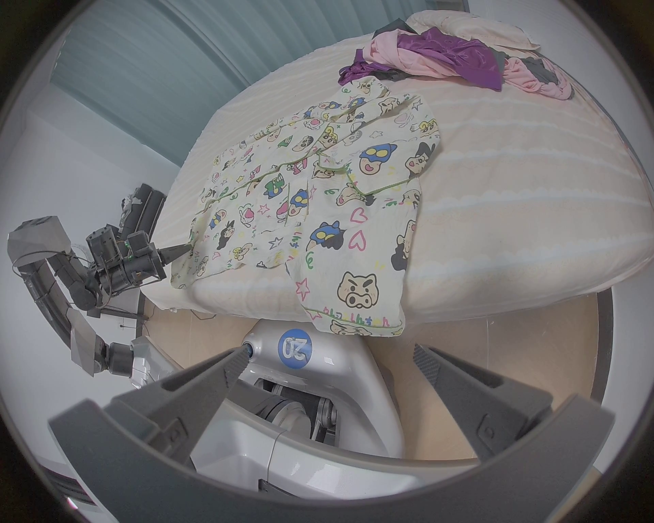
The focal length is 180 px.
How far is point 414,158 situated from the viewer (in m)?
0.193

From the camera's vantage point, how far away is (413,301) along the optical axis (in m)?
0.182

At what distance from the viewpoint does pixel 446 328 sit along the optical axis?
0.475 m

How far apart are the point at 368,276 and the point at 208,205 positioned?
46.7 centimetres

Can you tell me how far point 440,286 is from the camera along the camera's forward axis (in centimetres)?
16.9

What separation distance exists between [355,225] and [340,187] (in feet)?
0.222

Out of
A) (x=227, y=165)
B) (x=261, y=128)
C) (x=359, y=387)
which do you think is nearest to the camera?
(x=359, y=387)

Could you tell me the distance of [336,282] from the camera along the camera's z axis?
20.3cm

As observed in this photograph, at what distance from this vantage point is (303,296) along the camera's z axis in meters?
0.222

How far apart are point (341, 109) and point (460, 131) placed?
23.1 cm

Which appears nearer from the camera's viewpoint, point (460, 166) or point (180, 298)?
point (460, 166)

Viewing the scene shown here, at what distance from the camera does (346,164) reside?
0.231m

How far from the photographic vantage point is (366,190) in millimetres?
223

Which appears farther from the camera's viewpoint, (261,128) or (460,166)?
(261,128)

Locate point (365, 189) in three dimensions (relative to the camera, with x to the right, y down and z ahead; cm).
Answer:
(5.2, -9.5, 22.3)

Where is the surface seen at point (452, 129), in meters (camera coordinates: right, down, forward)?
(0.202, -0.212, 0.202)

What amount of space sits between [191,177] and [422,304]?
3.083 feet

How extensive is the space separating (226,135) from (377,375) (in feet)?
3.224

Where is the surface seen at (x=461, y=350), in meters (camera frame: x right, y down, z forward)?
(0.422, 0.280, 0.433)

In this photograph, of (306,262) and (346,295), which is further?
(306,262)

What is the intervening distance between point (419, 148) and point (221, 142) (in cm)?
77.1

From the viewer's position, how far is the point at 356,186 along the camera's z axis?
224 mm

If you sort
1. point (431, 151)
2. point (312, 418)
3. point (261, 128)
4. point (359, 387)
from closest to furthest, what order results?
1. point (431, 151)
2. point (359, 387)
3. point (312, 418)
4. point (261, 128)
